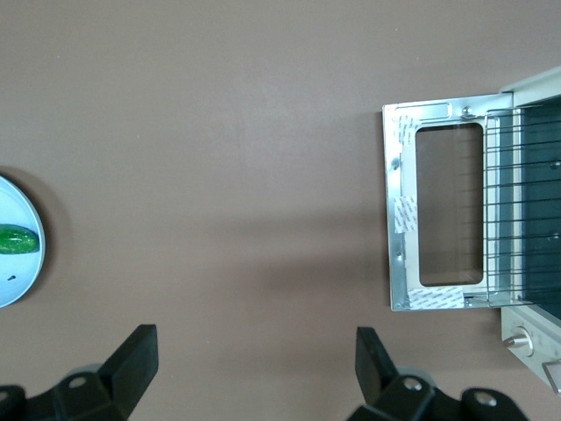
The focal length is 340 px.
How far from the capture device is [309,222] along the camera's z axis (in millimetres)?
512

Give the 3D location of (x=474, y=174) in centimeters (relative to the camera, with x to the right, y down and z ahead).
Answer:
(27.8, -5.3, 49.0)

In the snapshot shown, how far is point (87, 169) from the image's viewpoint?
51.6 cm

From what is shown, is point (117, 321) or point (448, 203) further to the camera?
point (117, 321)

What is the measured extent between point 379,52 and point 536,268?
1.224 ft

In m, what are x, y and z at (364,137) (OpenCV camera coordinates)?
(0.116, -0.107, 0.491)

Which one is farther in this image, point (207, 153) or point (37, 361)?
point (37, 361)

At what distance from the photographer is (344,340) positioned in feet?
1.760

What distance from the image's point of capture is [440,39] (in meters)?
0.468

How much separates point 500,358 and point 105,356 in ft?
2.103

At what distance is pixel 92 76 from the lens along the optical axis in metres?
0.496

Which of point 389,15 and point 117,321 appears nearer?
point 389,15

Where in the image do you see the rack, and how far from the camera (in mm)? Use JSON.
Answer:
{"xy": [505, 205], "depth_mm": 455}

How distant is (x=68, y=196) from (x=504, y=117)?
63.8 cm

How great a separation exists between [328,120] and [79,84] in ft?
1.226

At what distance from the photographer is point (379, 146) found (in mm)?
492

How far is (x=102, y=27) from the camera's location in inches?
19.11

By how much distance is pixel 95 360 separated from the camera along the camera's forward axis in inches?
22.09
